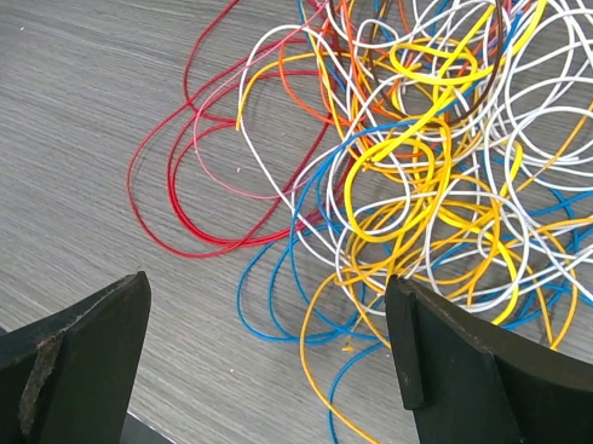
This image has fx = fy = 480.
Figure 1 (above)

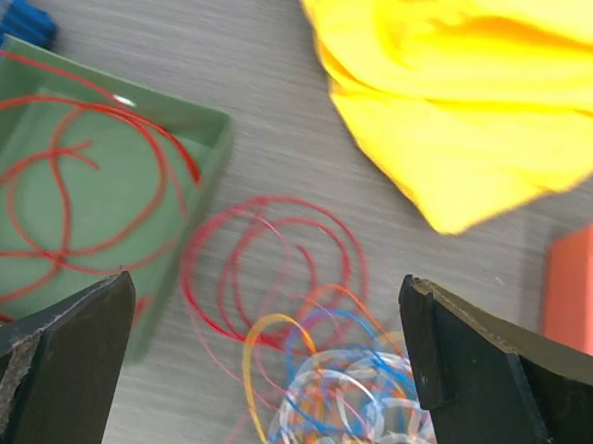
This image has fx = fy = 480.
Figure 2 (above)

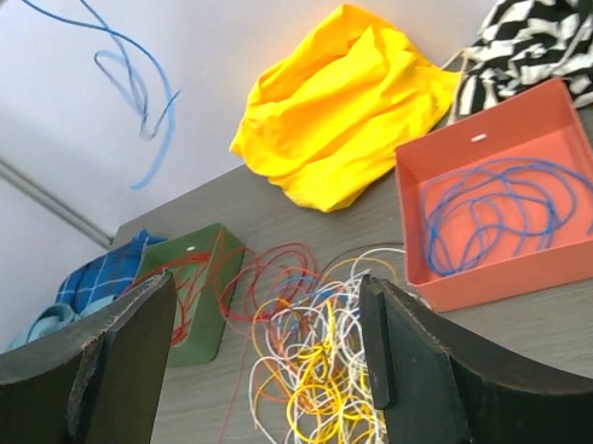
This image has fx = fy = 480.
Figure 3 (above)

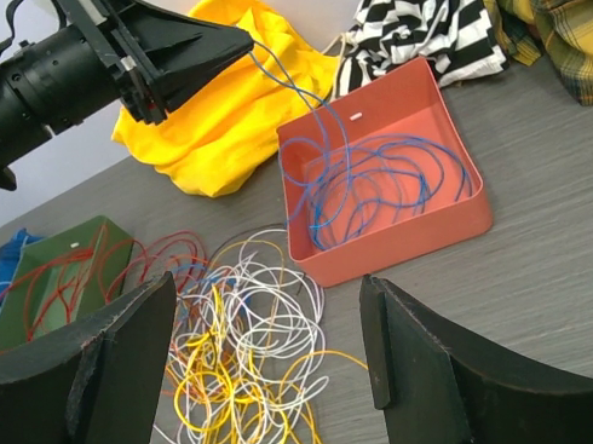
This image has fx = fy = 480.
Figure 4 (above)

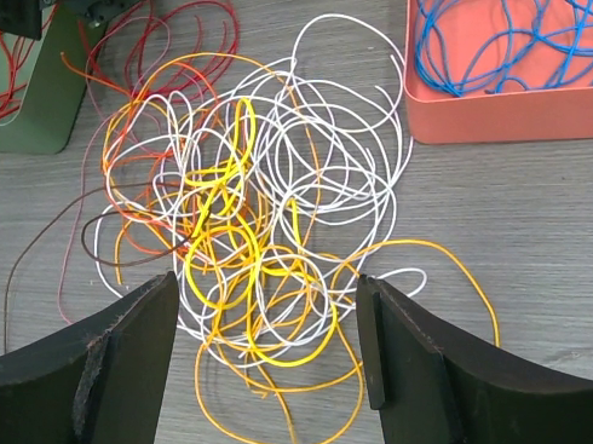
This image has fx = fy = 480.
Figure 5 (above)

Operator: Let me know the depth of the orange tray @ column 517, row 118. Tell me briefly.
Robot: 29.1 cm.
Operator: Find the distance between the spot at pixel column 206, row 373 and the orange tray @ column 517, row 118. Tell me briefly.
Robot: Straight line: 26.0 cm.
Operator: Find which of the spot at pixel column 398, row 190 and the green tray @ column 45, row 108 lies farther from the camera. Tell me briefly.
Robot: It's the green tray @ column 45, row 108.
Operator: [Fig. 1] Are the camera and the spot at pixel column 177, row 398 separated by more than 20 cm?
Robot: yes
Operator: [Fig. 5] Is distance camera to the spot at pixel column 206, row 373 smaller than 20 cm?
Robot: no
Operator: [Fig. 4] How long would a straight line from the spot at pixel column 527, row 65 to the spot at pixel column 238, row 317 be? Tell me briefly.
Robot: 41.3 cm
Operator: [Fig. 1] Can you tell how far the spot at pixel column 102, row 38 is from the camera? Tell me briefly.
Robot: I'd say 35.4 cm.
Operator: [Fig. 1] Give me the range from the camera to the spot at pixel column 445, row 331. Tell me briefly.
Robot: I'd estimate 10.5 cm.
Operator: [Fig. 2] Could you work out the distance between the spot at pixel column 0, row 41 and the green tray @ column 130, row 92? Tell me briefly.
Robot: 12.5 cm or so.
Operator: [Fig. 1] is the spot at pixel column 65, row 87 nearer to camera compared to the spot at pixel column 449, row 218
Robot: no
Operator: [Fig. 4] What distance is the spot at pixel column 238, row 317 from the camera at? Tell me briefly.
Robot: That's 50.6 cm.
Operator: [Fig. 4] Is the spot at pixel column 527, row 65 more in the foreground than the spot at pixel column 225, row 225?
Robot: yes
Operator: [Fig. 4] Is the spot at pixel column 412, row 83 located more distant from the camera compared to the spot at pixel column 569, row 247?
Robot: yes
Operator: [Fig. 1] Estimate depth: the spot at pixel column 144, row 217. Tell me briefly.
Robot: That's 31.7 cm.
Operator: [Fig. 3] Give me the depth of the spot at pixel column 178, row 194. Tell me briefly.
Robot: Its depth is about 99.2 cm.
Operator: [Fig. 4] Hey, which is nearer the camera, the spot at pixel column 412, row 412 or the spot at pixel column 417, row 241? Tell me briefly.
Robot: I'd say the spot at pixel column 412, row 412.
